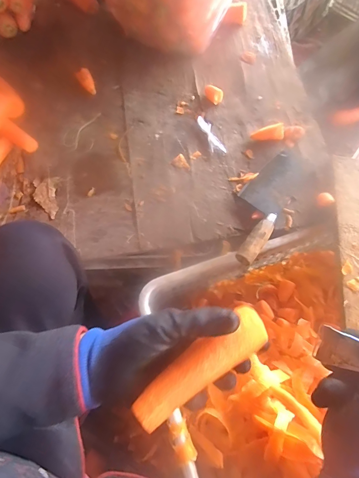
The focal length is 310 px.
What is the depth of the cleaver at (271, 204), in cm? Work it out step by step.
Edges: (296, 156), (236, 258)
True size ~ 21.3 cm
Size in the image = sqrt((296 - 236)**2 + (258 - 156)**2) = 118 px
Distance = focal length * true size / size in the image = 310 * 21.3 / 118 = 56.0 cm
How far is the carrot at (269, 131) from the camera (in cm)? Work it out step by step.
Edges: (250, 138), (284, 129)
True size ~ 6.9 cm
Size in the image = sqrt((284 - 250)**2 + (138 - 129)**2) = 35 px
Distance = focal length * true size / size in the image = 310 * 6.9 / 35 = 61.1 cm
